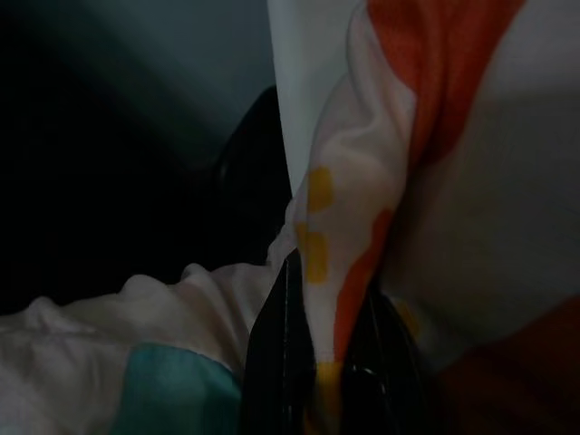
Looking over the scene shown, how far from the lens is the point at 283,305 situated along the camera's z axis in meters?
0.072

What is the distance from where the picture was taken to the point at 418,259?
8.3cm

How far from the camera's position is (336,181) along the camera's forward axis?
71 mm

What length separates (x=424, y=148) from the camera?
0.080 metres

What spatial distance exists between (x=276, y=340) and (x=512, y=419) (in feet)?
0.169

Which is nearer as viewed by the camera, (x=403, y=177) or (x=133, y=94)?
(x=403, y=177)

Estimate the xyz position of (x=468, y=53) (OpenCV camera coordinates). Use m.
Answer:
(0.035, -0.033, 0.074)

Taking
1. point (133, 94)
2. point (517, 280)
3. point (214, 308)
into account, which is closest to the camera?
point (517, 280)

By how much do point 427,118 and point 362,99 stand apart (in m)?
0.013

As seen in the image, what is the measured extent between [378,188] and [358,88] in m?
0.022

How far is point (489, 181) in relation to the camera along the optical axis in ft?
0.237

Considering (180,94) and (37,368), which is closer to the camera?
(37,368)

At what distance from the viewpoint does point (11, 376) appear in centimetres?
8.1

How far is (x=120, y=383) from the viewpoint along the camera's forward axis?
8.8 cm

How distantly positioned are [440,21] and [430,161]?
0.028m

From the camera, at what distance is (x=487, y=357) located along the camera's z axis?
7.8 centimetres

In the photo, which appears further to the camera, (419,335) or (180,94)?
(180,94)

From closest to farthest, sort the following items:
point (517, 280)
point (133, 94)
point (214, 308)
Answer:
point (517, 280) < point (214, 308) < point (133, 94)

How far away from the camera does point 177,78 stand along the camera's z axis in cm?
82.9

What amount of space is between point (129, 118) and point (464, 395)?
89.9cm

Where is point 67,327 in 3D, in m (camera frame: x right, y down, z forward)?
(-0.061, 0.030, 0.099)

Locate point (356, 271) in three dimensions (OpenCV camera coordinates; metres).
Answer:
(0.012, 0.010, 0.071)
